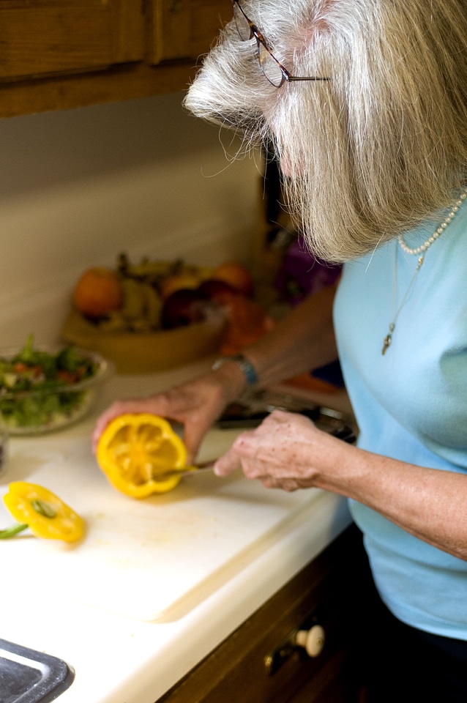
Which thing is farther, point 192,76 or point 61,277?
point 61,277

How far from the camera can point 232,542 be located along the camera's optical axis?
1003 mm

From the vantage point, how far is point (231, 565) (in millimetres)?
969

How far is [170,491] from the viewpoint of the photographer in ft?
3.71

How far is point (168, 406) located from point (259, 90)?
1.68ft

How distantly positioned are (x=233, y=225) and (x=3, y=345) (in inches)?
28.1

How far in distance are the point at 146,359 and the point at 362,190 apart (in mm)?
784

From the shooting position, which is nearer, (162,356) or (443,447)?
(443,447)

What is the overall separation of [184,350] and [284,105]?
77 centimetres

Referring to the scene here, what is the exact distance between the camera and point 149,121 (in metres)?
1.61

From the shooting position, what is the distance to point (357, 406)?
1.10 meters

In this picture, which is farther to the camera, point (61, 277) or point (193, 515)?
point (61, 277)

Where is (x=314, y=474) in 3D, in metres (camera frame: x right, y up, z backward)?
(0.10, -0.15, -0.96)

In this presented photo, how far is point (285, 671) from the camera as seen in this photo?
3.54 ft

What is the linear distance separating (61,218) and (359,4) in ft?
2.81

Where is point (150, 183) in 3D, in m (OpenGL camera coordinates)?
(-0.17, 0.34, -1.65)

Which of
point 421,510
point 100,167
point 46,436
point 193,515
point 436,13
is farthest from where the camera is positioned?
point 100,167

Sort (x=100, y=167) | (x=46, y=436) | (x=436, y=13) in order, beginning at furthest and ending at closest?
(x=100, y=167) → (x=46, y=436) → (x=436, y=13)

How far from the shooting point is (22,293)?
1.42 meters

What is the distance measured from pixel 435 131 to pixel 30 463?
758 millimetres

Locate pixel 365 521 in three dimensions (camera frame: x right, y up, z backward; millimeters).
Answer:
(174, -224, -1072)

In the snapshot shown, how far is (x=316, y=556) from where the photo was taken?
1111mm

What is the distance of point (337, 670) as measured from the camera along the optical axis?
125 cm
